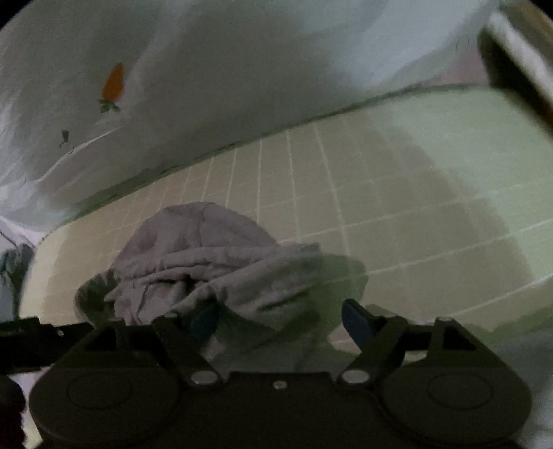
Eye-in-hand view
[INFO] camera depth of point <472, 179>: 7.7 in
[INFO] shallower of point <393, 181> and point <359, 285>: Point <359, 285>
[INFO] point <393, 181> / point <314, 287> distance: 5.0 in
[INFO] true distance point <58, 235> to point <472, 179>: 29.8 in
